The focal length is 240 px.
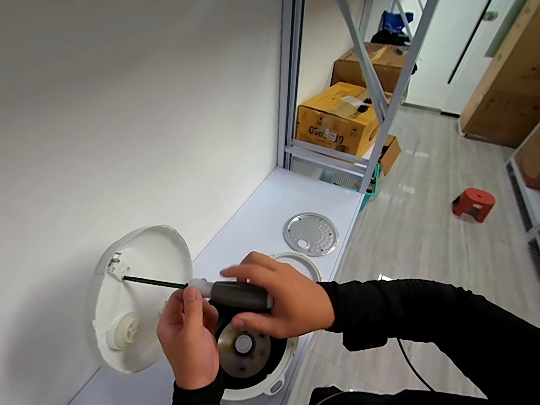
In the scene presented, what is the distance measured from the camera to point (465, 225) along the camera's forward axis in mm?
2165

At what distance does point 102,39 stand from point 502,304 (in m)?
2.718

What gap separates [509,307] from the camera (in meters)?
1.738

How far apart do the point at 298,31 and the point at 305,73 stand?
0.755 metres

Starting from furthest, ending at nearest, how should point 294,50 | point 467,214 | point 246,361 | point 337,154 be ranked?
point 467,214 > point 337,154 > point 294,50 > point 246,361

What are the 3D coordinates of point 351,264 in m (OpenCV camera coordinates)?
(0.650, 0.493, 1.909)

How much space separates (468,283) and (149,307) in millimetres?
2294

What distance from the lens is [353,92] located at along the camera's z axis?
1.265m

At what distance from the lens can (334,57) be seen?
142.8cm

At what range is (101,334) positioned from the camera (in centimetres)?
31.0

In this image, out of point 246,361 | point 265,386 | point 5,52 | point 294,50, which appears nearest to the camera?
point 265,386

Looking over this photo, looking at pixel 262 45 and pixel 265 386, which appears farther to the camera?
pixel 262 45

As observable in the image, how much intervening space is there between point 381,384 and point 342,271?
72.3 cm

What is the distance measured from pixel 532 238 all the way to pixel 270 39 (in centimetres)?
256.9

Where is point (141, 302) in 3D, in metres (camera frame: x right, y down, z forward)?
(-0.195, 0.152, 0.364)

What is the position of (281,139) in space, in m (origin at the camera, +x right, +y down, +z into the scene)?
(0.051, -0.276, 1.045)

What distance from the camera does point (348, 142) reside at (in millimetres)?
1094

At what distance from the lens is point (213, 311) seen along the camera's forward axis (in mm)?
356

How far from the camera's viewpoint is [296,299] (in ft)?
0.967

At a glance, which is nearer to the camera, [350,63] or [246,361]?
[246,361]

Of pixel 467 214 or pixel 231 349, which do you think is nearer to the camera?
pixel 231 349

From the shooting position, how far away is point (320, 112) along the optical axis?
1086 millimetres

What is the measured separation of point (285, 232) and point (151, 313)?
53.3 cm
